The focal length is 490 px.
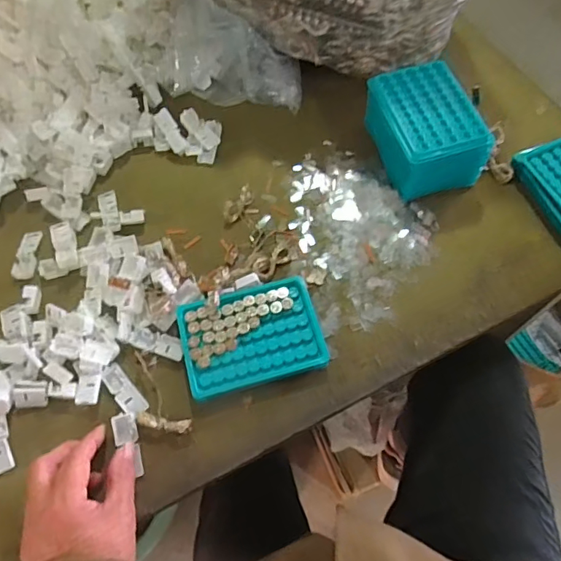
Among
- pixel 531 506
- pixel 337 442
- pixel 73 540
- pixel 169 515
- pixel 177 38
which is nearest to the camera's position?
pixel 73 540

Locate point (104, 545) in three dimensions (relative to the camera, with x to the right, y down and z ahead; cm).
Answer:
(-13.0, 19.6, 36.2)

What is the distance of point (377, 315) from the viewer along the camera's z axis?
0.491m

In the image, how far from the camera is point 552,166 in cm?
54.2

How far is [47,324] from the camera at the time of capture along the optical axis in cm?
47.8

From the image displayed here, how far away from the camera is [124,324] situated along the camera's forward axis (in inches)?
18.56

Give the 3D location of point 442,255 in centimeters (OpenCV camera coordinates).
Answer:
(17.5, -2.7, 52.2)

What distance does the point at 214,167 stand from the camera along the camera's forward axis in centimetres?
58.4

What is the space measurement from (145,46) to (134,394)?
45.2cm

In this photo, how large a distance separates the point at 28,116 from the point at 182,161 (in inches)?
6.91

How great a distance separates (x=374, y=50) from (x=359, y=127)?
88 millimetres

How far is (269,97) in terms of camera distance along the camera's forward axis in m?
0.616

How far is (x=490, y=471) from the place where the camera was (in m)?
0.472

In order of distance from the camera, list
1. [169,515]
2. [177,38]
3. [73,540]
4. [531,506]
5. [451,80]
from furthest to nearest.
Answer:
[169,515] > [177,38] > [451,80] > [531,506] > [73,540]

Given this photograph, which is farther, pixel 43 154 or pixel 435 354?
pixel 43 154

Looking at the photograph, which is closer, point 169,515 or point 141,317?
point 141,317

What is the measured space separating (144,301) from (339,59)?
0.368 m

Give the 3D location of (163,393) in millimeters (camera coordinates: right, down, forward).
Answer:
(-109, 105, 458)

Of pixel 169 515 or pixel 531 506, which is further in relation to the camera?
pixel 169 515

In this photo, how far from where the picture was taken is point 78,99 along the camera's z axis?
568 mm

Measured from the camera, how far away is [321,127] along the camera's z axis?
611 millimetres

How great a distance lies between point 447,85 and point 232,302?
12.91 inches

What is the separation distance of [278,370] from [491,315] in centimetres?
22.6
